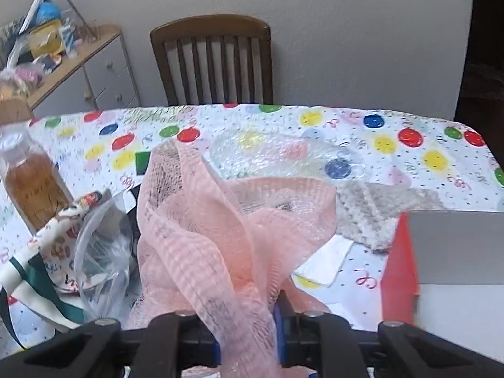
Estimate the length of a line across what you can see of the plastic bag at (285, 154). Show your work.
Actual size ≈ 22.7 cm
Endpoints: (209, 153), (360, 156)
Apparent size = √((360 - 209)² + (156 - 153)²) = 151 px
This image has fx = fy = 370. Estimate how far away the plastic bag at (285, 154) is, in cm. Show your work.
Depth = focal length × actual size / apparent size = 370 × 22.7 / 151 = 55.6 cm
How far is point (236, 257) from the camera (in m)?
0.132
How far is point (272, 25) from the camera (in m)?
1.124
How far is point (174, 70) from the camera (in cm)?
126.9
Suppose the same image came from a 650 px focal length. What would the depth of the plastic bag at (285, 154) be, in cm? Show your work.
Depth = focal length × actual size / apparent size = 650 × 22.7 / 151 = 97.7 cm
